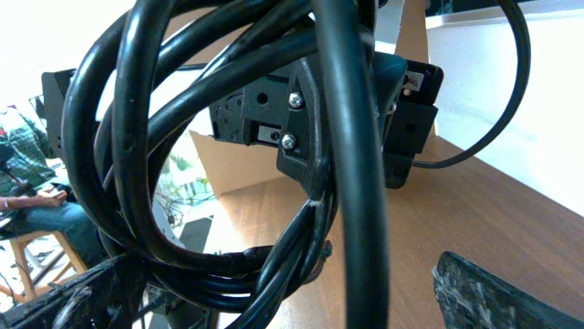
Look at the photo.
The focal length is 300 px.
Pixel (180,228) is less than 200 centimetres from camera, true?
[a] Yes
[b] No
[b] No

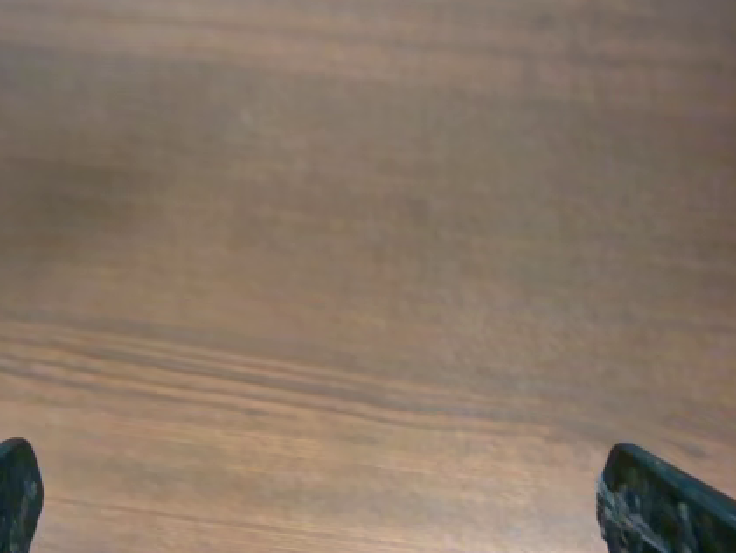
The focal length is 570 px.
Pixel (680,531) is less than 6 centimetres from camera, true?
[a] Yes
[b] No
[b] No

